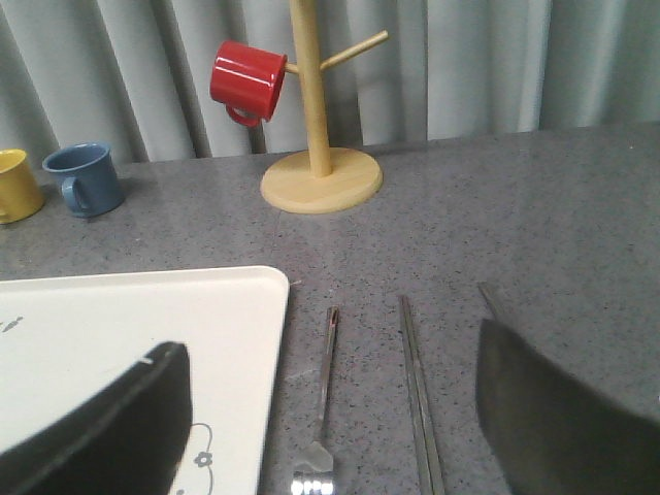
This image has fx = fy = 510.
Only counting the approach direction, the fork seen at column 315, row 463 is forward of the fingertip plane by 0.153 m.
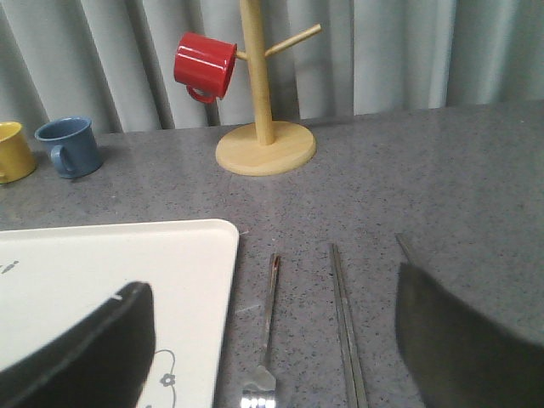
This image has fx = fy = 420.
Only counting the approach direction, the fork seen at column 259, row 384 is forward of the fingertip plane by 0.151 m.
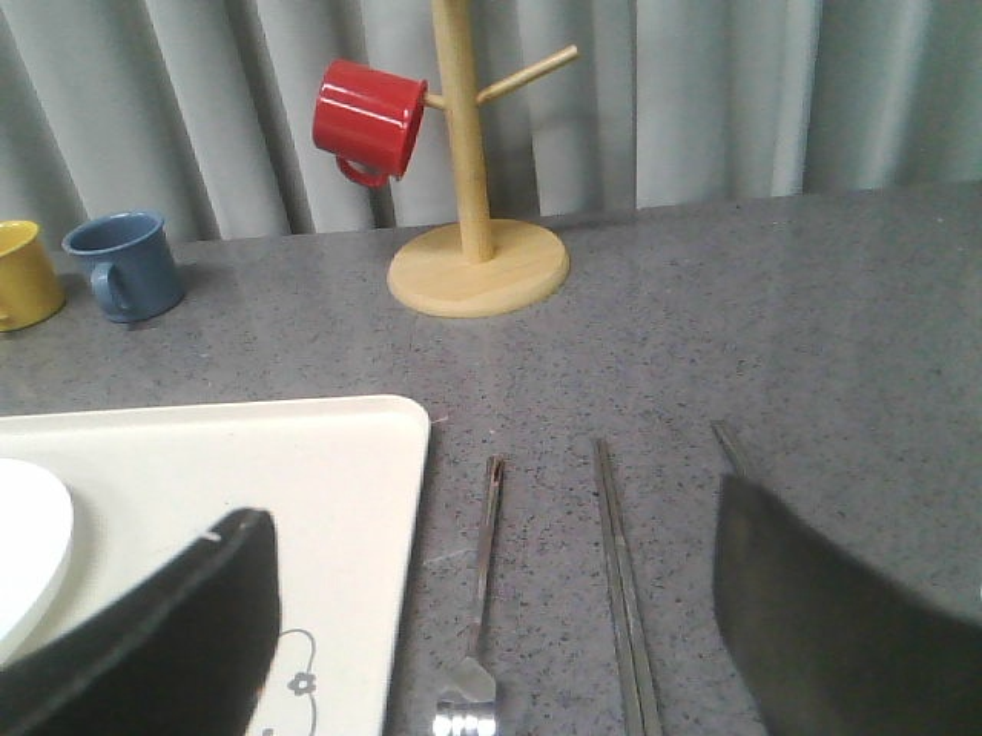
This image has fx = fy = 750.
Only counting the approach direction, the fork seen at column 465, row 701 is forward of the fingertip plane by 0.148 m.
